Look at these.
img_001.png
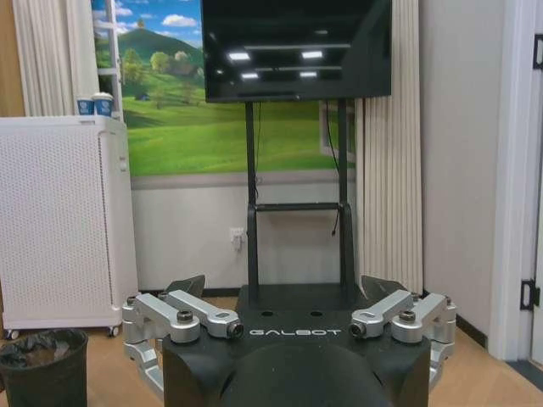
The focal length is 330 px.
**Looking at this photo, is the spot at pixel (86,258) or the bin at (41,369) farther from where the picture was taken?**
spot at pixel (86,258)

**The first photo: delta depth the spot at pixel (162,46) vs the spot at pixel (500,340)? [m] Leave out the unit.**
0.57

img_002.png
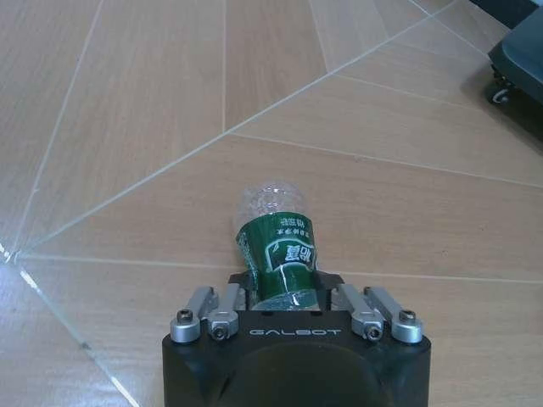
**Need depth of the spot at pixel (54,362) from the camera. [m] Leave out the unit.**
0.19

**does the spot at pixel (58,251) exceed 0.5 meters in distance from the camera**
No

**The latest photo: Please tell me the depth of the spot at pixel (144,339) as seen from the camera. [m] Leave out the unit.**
0.21

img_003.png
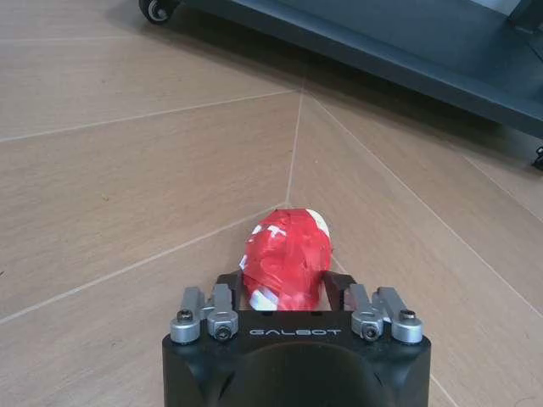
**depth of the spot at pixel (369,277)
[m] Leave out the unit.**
0.25

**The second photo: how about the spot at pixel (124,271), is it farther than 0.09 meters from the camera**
Yes

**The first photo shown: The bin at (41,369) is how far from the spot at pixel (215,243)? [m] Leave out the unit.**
1.18

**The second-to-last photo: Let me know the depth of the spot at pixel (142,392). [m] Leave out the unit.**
0.20

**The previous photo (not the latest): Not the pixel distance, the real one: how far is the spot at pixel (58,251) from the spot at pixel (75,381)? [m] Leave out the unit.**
0.08

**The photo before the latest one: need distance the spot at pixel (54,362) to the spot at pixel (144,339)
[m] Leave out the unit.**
0.05

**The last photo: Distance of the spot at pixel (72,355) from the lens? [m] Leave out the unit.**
0.17

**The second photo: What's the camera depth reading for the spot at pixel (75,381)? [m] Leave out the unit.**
0.19

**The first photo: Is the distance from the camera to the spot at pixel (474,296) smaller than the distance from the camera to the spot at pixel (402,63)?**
Yes

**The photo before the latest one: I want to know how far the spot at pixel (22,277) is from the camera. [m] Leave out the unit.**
0.20

